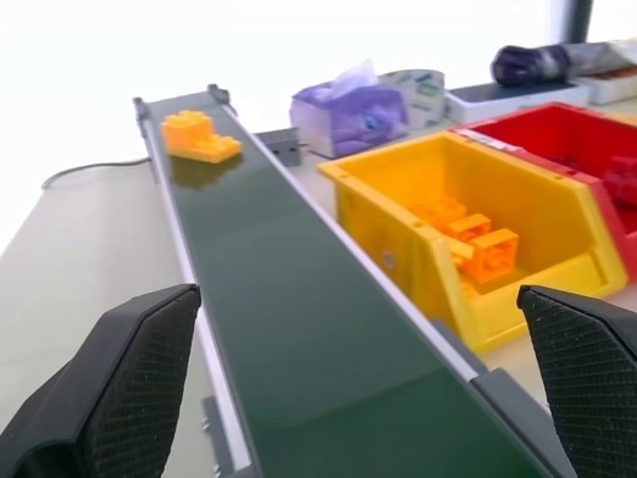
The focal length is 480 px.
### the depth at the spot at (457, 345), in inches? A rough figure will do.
about 8 in

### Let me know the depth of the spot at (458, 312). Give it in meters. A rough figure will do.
about 0.25 m

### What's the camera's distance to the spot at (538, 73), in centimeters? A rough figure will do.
about 66 cm

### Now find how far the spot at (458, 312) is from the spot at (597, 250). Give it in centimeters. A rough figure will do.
about 10 cm

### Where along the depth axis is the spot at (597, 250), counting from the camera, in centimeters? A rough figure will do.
about 28 cm

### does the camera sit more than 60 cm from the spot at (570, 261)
no

